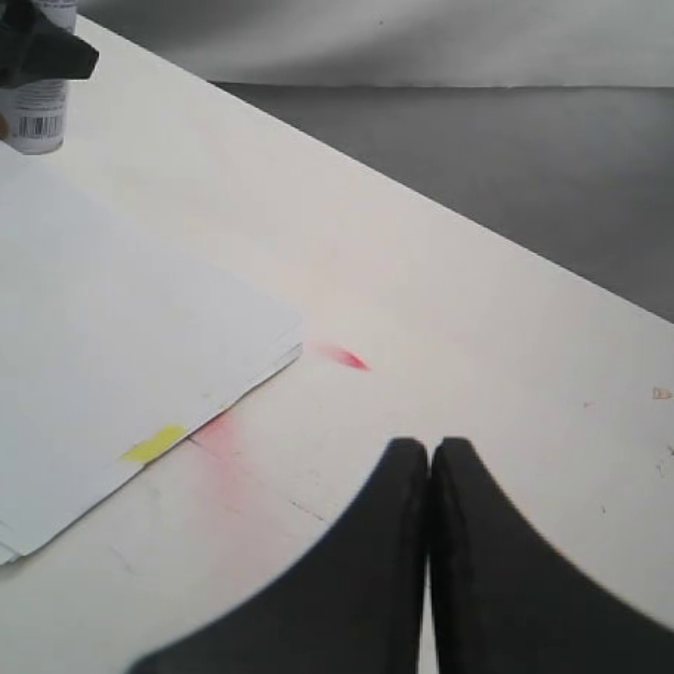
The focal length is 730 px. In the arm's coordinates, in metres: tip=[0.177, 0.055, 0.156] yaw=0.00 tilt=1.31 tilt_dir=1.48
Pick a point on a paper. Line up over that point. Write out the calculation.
Paper: at (99, 343)
Spot straight below the gripper: below the image
Offset right in the image ≈ -0.108 m
Offset up in the image ≈ 0.222 m
Image right, in the arm's axes = (cos(yaw), sin(yaw)) = (cos(0.00), sin(0.00)) = (1.000, 0.000)
Image up, in the arm's axes = (-sin(yaw), cos(yaw)) = (0.000, 1.000)
Move = offset right × image right + offset up × image up = -0.108 × (1.000, 0.000) + 0.222 × (0.000, 1.000) = (-0.108, 0.222) m
Target = tip + move = (0.177, 0.055) + (-0.108, 0.222) = (0.069, 0.277) m
Length of the move = √((-0.108)² + 0.222²) = 0.247 m
Already lined up (within 0.02 m)? 0.247 ≥ 0.02, so no
